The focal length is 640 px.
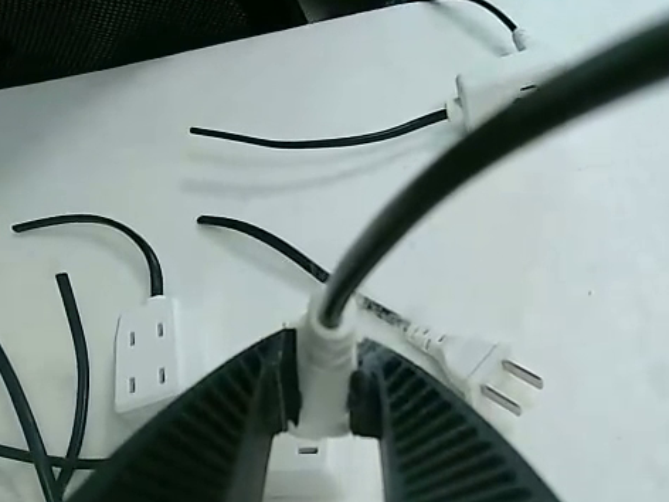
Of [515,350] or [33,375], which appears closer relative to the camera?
[515,350]

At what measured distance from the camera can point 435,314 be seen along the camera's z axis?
0.252 m

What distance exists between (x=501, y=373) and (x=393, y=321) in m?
0.047

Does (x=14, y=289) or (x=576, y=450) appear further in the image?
(x=14, y=289)

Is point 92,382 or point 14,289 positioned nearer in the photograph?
point 92,382

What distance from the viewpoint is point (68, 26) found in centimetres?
47.1

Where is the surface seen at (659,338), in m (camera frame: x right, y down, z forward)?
(0.115, 0.031, 0.223)

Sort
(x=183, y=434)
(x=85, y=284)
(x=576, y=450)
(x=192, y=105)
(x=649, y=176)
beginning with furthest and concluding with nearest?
(x=192, y=105)
(x=85, y=284)
(x=649, y=176)
(x=576, y=450)
(x=183, y=434)

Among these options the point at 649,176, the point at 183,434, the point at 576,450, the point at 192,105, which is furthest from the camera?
the point at 192,105

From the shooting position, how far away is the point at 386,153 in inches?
12.30

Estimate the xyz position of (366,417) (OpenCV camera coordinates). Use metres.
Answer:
(0.006, 0.032, 0.122)

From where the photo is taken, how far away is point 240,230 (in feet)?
0.981

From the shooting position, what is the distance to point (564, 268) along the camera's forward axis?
249mm

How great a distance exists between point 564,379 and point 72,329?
209 millimetres

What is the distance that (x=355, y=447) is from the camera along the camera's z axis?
227 mm

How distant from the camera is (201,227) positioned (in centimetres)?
31.3

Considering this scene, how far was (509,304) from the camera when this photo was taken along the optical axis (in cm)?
24.6

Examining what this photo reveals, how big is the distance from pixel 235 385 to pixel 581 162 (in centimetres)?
21.6

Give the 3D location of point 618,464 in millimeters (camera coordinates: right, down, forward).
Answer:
(91, 68, 202)

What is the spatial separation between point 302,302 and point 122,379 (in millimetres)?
77

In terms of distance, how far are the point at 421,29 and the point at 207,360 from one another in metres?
0.223

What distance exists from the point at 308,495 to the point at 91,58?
0.402 metres

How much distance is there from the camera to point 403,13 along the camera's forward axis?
0.378 metres
